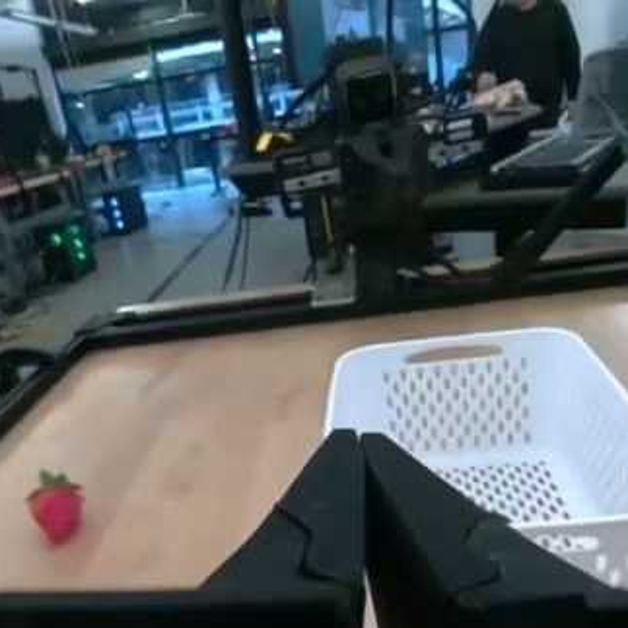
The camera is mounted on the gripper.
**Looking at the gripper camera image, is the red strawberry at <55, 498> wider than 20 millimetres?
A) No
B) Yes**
B

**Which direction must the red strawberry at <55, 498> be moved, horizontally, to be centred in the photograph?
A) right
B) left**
A

